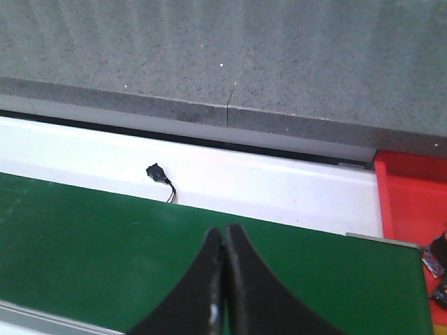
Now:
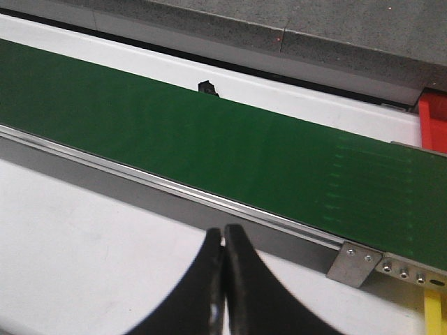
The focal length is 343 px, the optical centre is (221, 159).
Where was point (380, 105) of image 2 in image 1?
[337, 164]
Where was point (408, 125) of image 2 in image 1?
[367, 186]
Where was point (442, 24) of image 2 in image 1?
[389, 74]
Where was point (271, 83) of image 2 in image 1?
[224, 153]
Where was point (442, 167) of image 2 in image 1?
[403, 261]
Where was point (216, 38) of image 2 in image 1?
[160, 117]
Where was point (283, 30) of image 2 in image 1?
[226, 107]
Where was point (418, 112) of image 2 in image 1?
[375, 172]
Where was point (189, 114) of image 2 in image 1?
[130, 230]
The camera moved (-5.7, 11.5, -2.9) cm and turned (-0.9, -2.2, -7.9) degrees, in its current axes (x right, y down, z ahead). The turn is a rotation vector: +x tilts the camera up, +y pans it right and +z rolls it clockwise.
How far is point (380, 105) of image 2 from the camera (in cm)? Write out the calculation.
Match in image 1: (337, 164)
Lens distortion: small
With the camera's turn undone = (337, 164) rotated by (0.9, 2.2, 7.9) degrees = (350, 176)
Disparity in y = 176 - 105 = 71 px
Pixels from centre = 176 - 159 = 17 px
Depth = (focal length * move down - pixels from centre * move ahead) / disparity = (343 * 11.5 - 17 * (-2.9)) / 71 = (3944.5 - (-49.3)) / 71 = 3993.8 / 71 = 56.3 cm
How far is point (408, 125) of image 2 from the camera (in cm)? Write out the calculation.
Match in image 1: (367, 186)
Lens distortion: small
With the camera's turn undone = (367, 186) rotated by (0.9, 2.2, 7.9) degrees = (378, 202)
Disparity in y = 202 - 125 = 77 px
Pixels from centre = 202 - 159 = 43 px
Depth = (focal length * move down - pixels from centre * move ahead) / disparity = (343 * 11.5 - 43 * (-2.9)) / 77 = (3944.5 - (-124.7)) / 77 = 4069.2 / 77 = 52.8 cm
